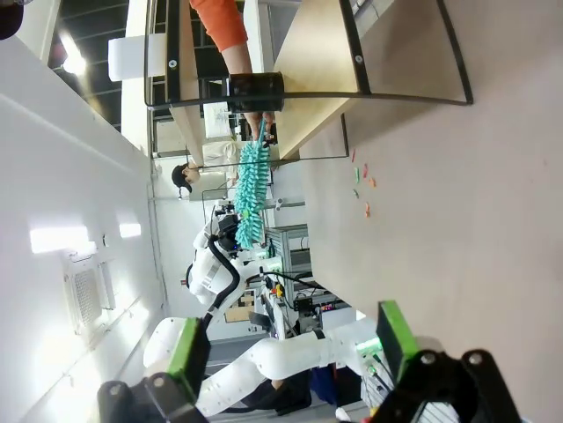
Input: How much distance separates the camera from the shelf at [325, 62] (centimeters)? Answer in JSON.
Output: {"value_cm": 36.0}
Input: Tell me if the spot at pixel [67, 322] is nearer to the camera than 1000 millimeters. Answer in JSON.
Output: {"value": false}
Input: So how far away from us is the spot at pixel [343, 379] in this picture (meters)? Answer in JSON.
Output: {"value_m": 2.481}
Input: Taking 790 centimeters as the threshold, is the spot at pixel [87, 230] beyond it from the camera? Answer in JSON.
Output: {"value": false}
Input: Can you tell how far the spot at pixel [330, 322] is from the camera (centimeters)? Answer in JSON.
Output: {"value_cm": 267.7}
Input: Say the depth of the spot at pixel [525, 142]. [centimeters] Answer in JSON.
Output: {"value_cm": 24.9}
